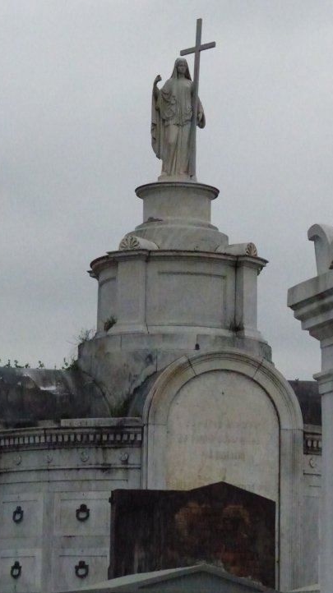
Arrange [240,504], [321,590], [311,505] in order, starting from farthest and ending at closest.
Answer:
[311,505]
[240,504]
[321,590]

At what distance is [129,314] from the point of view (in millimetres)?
27919

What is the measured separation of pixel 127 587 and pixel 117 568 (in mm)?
7268

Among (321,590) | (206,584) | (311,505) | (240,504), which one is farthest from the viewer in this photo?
(311,505)

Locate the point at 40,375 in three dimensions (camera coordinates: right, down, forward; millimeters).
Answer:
(-2129, 1343, 27958)

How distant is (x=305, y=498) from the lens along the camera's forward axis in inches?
1057

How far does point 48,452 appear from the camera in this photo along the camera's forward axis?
26.3 metres

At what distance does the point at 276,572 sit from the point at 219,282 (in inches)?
200

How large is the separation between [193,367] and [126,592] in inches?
441

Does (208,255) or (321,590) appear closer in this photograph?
(321,590)

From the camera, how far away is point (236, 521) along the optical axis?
2270cm

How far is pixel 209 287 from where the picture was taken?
28019 mm

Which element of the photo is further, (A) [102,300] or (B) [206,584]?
(A) [102,300]

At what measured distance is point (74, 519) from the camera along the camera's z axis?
2609 centimetres

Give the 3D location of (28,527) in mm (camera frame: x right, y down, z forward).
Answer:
(-2220, 3720, 26543)

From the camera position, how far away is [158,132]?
1153 inches

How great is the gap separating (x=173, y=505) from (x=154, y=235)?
669 centimetres

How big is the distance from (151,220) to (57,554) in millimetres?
6197

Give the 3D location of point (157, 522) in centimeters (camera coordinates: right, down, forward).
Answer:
(-13, 313, 2283)

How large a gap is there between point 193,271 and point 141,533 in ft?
20.5

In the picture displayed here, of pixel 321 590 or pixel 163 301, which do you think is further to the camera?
pixel 163 301

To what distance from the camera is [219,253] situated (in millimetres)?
27818

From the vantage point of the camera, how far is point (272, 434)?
27.0 m
